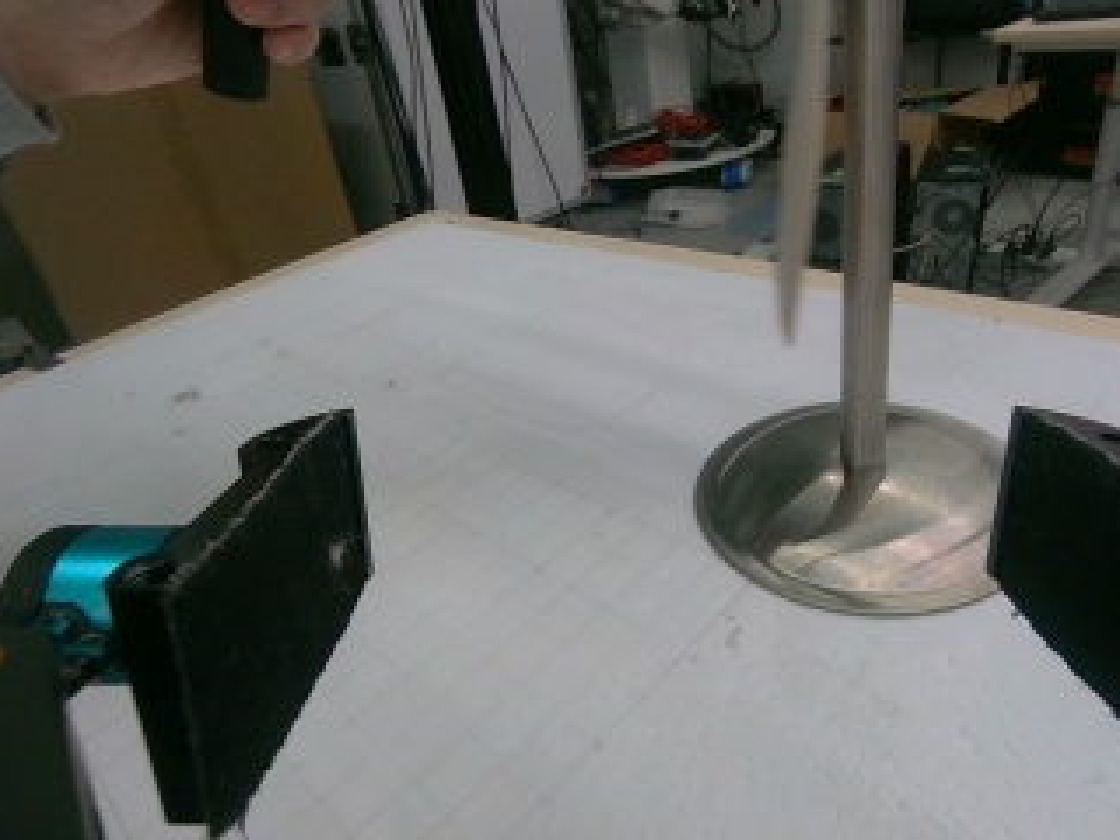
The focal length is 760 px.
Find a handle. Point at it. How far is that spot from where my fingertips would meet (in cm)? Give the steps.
Where the fingertips would meet: at (657, 463), depth ≈ 11.2 cm
Handle: at (236, 61), depth ≈ 27.2 cm
Ahead = object depth − fingertip depth = 27.2 − 11.2 = 16.0 cm
Right of the fingertips ≈ -13.9 cm
Down from the fingertips ≈ -13.5 cm
Distance = √(ahead² + right² + down²) = √(16.0² + (-13.9)² + (-13.5)²) = 25.1 cm
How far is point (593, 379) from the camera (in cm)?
46.9
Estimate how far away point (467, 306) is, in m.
0.607
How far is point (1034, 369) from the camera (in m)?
0.407
